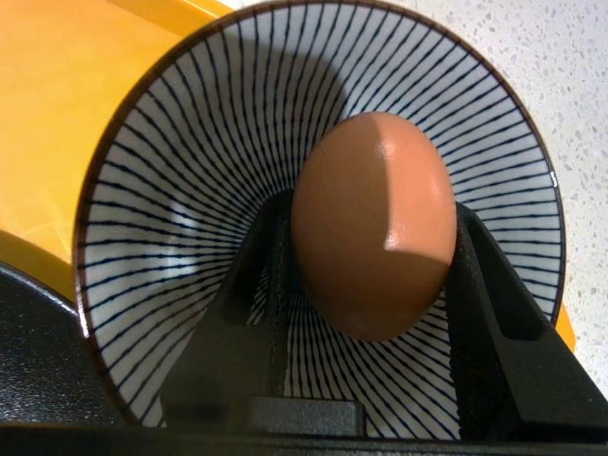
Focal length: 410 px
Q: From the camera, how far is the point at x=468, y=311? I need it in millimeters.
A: 86 mm.
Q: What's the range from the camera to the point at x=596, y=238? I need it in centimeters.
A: 20.8 cm.
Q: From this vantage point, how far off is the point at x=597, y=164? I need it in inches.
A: 8.3 in.
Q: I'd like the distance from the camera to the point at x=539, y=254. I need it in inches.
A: 4.5 in.
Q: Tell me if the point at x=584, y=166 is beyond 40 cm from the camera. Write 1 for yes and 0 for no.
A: 0
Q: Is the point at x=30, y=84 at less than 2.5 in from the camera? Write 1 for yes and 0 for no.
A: 0
